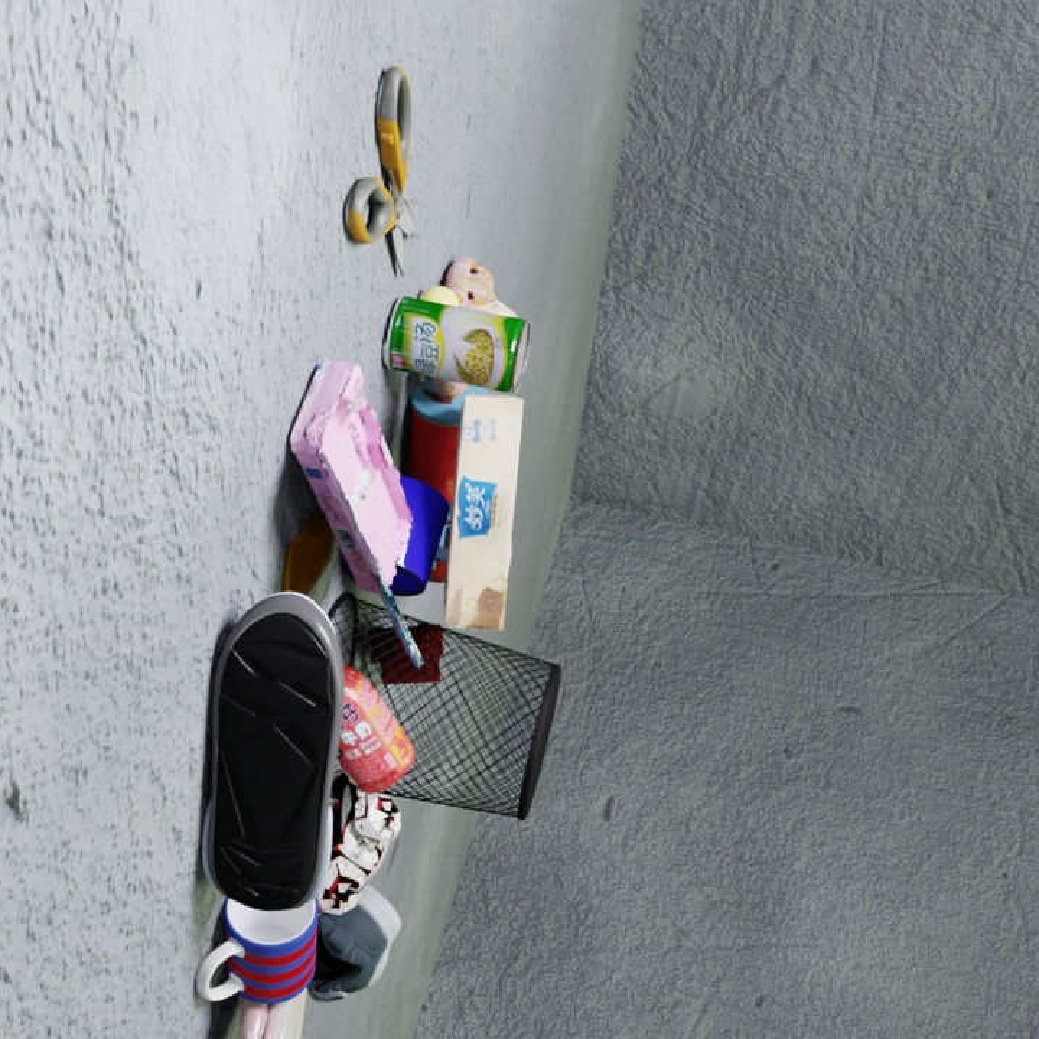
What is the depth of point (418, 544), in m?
1.156
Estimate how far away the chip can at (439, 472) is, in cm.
139.3
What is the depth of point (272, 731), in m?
0.935
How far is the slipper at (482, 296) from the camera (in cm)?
134.3
